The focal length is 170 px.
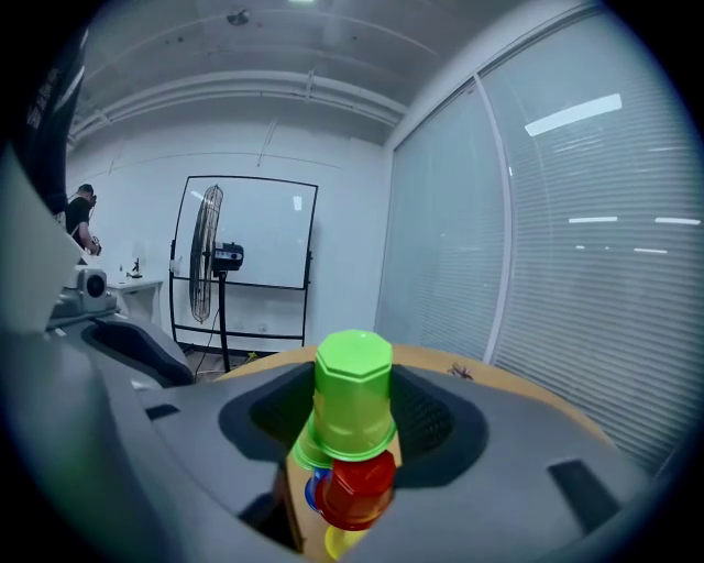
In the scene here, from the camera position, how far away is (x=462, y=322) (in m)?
0.716

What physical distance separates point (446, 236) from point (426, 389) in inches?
38.87

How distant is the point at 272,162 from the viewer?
141.8cm

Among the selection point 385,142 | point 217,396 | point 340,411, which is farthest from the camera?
point 385,142

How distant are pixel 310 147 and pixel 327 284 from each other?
1.523 m

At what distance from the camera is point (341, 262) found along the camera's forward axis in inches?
64.29

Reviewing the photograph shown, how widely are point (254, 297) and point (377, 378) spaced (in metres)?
1.659

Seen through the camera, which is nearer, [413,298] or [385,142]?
[413,298]

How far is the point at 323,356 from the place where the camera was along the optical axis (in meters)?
0.095

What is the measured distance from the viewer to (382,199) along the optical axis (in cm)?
162.0

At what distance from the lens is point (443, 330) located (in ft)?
2.686

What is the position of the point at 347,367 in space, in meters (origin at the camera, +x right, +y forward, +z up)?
(-0.004, 0.086, -0.049)

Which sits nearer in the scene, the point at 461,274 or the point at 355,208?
the point at 461,274

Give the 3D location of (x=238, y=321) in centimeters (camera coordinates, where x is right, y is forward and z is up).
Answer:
(-113.7, 141.3, -40.2)

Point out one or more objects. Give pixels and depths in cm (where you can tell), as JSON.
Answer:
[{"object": "upturned green cup", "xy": [352, 396], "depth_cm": 8.2}, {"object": "red cup", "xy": [354, 489]}]

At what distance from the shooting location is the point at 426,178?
1031 mm

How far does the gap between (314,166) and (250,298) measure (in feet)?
4.934

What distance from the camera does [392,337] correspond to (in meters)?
1.285
